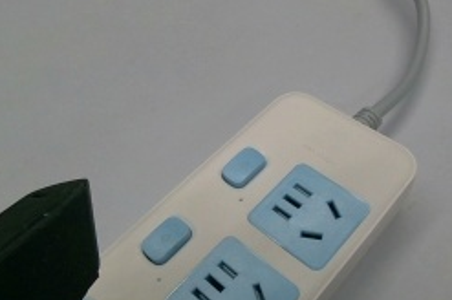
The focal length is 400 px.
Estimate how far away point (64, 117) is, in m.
0.22
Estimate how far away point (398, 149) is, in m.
0.16
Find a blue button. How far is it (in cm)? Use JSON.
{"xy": [244, 165], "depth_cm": 15.8}
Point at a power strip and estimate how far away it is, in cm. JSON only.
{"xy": [224, 273], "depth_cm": 13.7}
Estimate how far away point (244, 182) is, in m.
0.15
